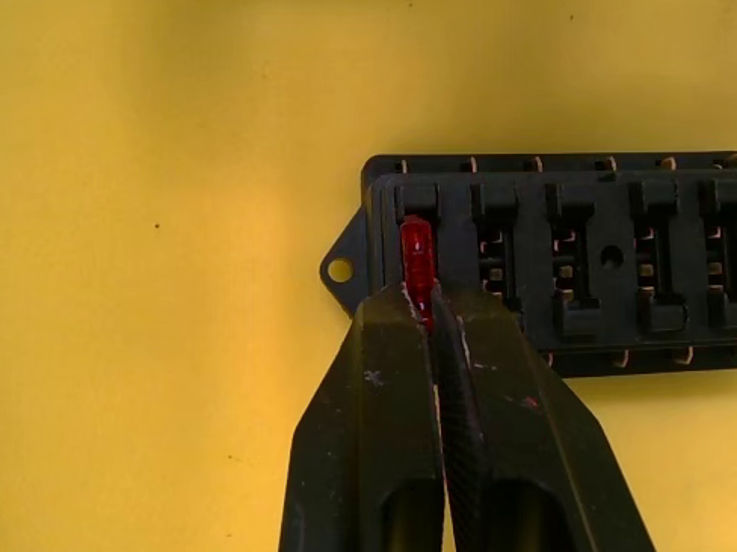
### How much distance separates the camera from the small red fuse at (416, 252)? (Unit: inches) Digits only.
4.1

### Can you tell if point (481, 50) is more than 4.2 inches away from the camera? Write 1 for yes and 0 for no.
1

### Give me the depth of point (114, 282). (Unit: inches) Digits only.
5.0

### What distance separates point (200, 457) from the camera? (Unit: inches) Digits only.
5.0

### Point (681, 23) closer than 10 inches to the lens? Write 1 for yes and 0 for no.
1

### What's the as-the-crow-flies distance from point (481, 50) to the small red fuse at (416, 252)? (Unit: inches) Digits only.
2.4

